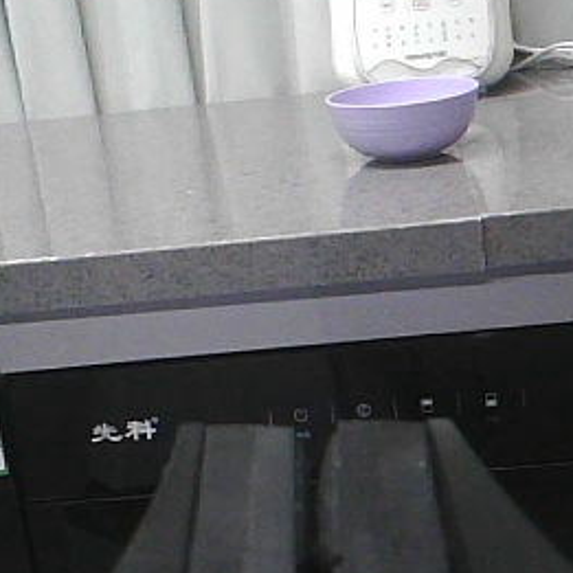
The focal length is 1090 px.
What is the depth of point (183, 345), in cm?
80.4
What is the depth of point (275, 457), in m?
0.104
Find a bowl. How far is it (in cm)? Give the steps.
Position in the image: (409, 117)
Opposite edges: (338, 129), (473, 110)
Apparent span = sqrt((473 - 338)**2 + (129 - 110)**2) = 136 px
Actual span ~ 11.4 cm
Depth = focal length * actual span / apparent span = 1090 * 11.4 / 136 = 91.4 cm
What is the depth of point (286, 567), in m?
0.089
